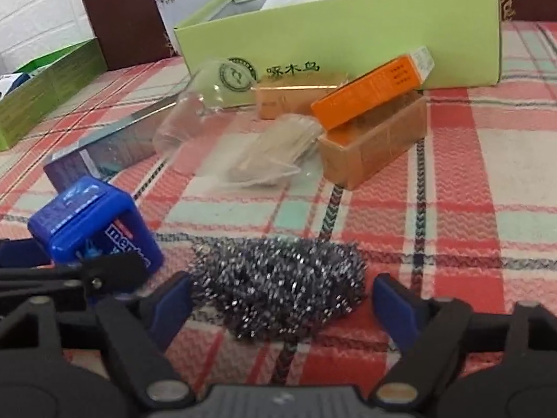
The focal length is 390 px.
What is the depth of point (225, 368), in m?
0.15
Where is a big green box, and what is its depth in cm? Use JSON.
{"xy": [66, 70], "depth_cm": 55.9}
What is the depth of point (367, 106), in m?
0.21
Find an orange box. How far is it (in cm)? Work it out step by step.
Pixel: (401, 74)
Edge pixels: (366, 73), (380, 104)
Span in pixels = sqrt((380 - 366)**2 + (104 - 73)**2) = 34 px
True span ~ 1.8 cm
Depth = focal length * true span / span in pixels = 390 * 1.8 / 34 = 20.6 cm
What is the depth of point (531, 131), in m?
0.23
